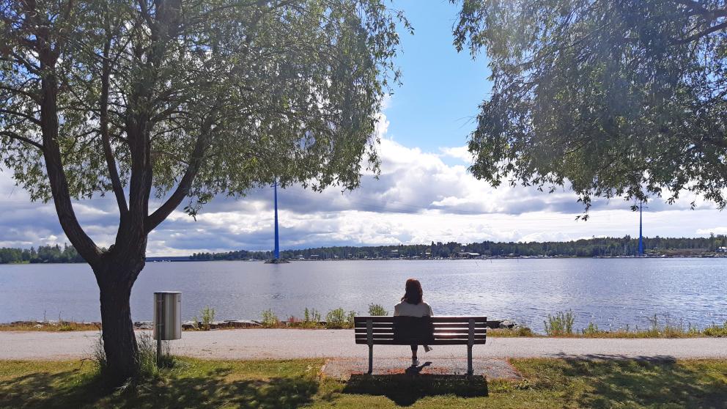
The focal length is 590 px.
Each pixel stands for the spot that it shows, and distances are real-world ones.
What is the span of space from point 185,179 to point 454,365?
5258 mm

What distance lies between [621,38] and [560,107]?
5.53 feet

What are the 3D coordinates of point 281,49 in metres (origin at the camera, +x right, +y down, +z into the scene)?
(-1.33, -2.51, 9.57)

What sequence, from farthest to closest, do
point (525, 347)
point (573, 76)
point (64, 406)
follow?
point (525, 347) > point (573, 76) > point (64, 406)

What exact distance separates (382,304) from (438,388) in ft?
92.0

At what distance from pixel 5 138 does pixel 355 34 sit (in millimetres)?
7469

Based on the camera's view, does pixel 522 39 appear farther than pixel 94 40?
Yes

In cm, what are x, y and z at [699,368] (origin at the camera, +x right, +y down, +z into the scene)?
(545, 266, 959)

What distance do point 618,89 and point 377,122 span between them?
412 centimetres

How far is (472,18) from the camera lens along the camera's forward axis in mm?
10148

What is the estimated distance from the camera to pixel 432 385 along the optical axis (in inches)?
324

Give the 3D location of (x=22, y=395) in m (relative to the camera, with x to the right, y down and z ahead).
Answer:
(-4.77, 2.67, 8.26)

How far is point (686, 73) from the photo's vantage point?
30.8 feet

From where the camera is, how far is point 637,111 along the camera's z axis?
8.78 metres

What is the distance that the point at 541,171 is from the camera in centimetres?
1161

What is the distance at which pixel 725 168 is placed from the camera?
32.0 ft

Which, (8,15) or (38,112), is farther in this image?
(38,112)

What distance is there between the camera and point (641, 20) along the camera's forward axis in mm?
8680

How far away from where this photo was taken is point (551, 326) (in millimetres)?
16172

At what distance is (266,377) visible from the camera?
914 cm

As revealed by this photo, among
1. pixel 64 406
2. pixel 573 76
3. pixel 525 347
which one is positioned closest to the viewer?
pixel 64 406

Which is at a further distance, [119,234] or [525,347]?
[525,347]

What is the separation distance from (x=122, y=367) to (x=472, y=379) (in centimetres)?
509
